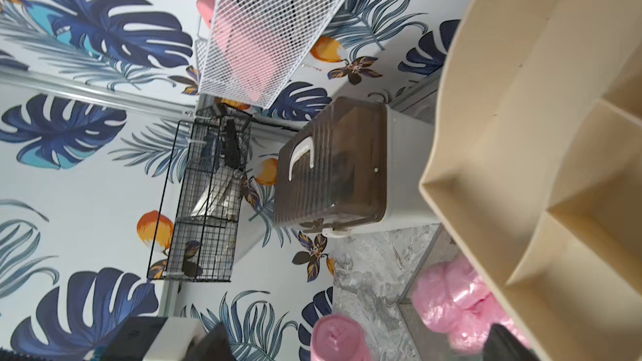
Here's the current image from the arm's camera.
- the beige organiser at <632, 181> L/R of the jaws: Right
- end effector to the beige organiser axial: 6.4 centimetres
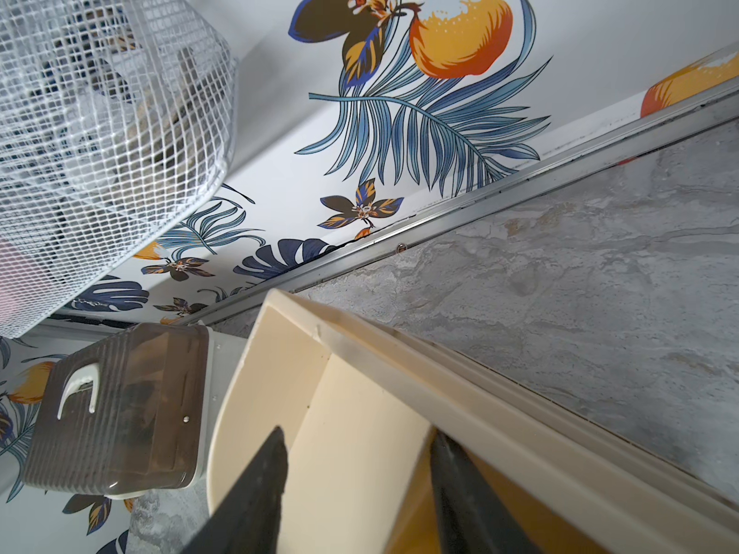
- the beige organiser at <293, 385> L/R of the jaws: Left
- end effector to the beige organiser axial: 5.8 centimetres
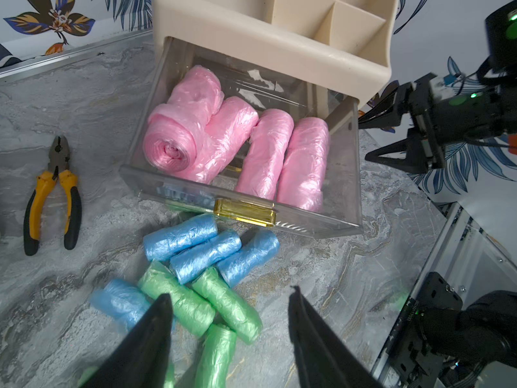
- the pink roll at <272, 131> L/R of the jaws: Right
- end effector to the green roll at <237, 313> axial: 12.2 centimetres
